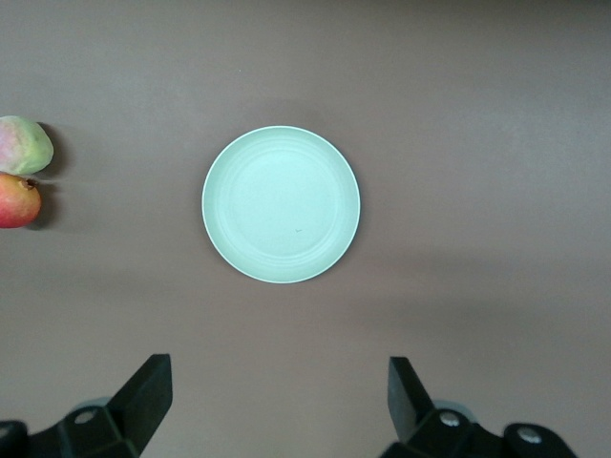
3D distance between pixel 343,313 and pixel 136,193 = 36.4cm
3D distance between pixel 572,71 and pixel 555,191 = 16.8cm
range to pixel 452,394 = 59.3cm
